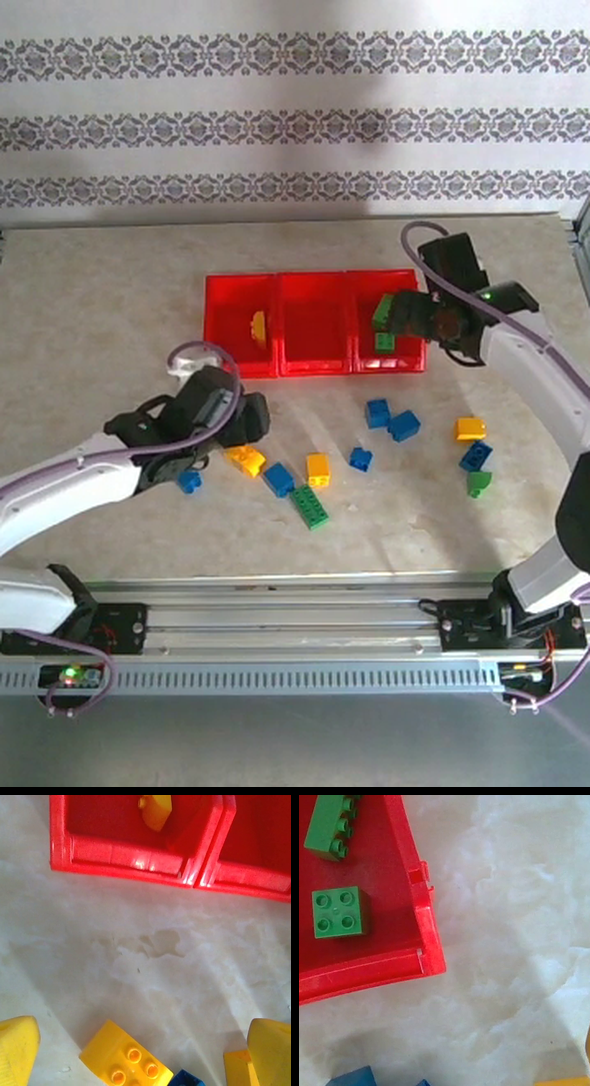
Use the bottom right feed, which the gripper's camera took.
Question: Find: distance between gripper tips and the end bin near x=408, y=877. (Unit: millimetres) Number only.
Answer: 107

